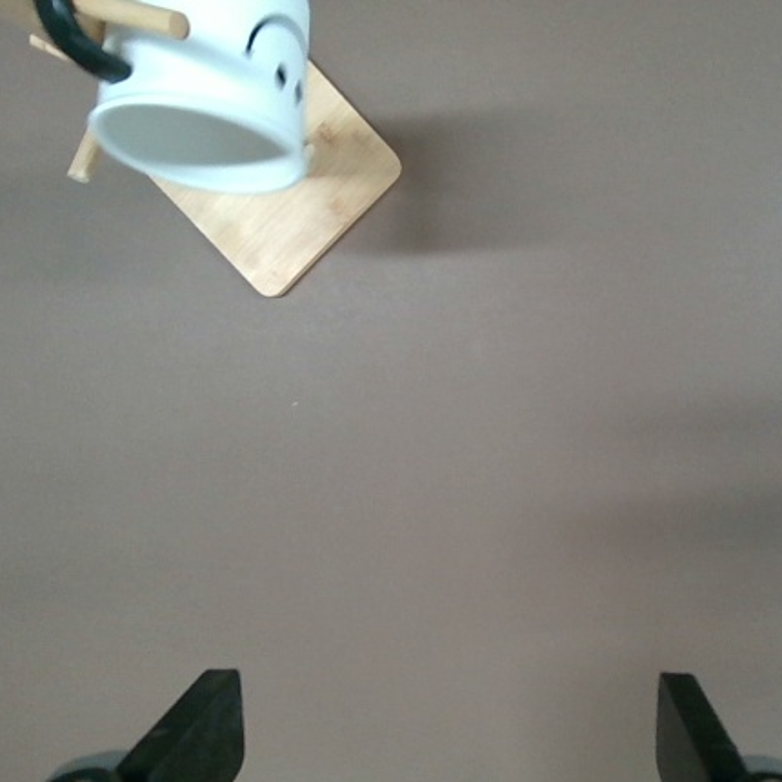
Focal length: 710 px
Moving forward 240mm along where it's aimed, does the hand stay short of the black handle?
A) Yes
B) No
B

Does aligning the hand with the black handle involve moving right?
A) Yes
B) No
B

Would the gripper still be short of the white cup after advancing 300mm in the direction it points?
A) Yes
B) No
B

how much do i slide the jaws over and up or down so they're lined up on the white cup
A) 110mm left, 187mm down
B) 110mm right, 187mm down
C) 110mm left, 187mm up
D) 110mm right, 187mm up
C

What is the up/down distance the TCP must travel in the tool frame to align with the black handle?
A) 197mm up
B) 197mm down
A

